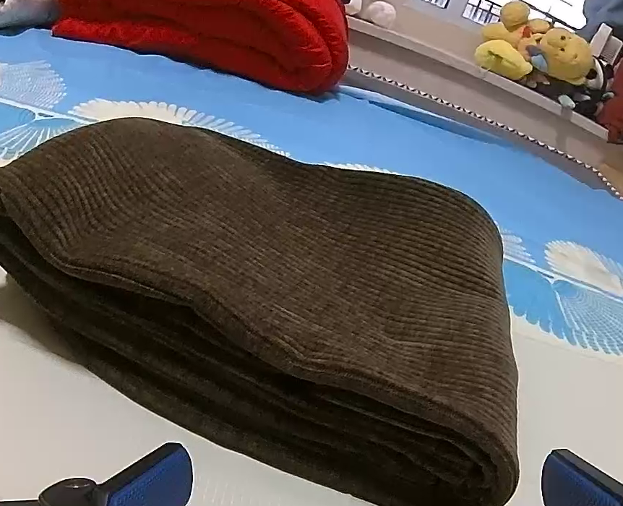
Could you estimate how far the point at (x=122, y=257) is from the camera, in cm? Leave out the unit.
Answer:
25.2
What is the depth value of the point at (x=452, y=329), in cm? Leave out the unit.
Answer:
31.2
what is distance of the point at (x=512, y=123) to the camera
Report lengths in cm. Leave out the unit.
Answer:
147.9
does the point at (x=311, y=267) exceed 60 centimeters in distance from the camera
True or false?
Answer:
False
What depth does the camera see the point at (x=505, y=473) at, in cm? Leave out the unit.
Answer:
22.6
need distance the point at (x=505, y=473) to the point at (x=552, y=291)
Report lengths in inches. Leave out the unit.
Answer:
14.7
